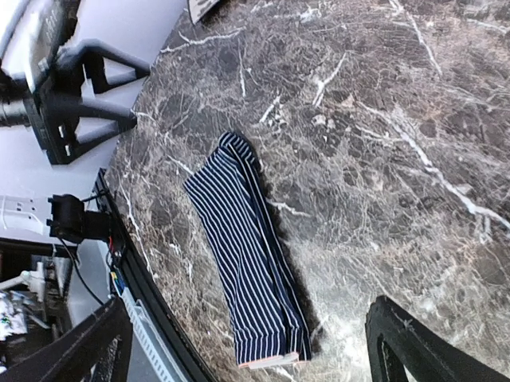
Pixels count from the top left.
Measured from the fingertips, the striped underwear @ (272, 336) is 16 cm away.
